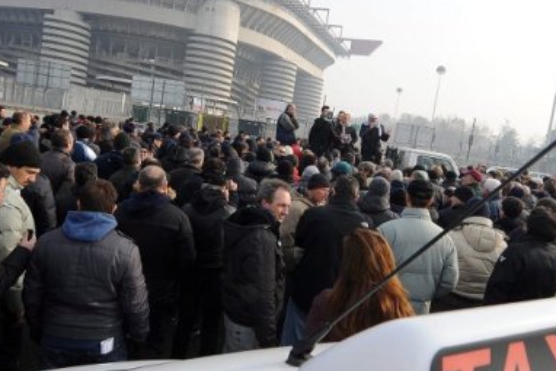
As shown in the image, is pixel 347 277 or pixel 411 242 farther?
pixel 411 242

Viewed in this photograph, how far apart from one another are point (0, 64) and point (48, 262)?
55981mm

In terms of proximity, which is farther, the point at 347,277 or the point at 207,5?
the point at 207,5

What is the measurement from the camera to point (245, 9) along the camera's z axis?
6252cm

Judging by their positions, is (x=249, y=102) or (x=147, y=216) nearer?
(x=147, y=216)

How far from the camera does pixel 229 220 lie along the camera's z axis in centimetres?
362

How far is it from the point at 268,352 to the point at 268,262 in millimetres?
1839

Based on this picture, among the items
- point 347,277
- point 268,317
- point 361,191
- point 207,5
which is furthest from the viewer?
point 207,5

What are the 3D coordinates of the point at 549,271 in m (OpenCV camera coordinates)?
(1.95, 0.62, 3.81)

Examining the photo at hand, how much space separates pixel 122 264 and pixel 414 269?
196cm

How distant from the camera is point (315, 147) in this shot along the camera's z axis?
10.5 metres

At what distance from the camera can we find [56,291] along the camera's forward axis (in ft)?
9.18

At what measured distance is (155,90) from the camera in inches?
1300

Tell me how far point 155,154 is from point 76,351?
603cm

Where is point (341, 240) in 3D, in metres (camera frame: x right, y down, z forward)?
(0.45, 0.39, 3.79)

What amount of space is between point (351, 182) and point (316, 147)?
6.60 m

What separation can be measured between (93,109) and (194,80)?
24827 mm

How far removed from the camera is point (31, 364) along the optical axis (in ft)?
13.2

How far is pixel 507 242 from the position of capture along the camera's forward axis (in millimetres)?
4711

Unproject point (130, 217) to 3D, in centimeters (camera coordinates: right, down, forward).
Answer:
(-105, 23, 378)

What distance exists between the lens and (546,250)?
3874 millimetres

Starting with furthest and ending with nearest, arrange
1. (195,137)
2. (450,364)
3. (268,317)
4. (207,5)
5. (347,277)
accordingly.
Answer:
(207,5), (195,137), (268,317), (347,277), (450,364)

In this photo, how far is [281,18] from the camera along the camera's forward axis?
65213 millimetres
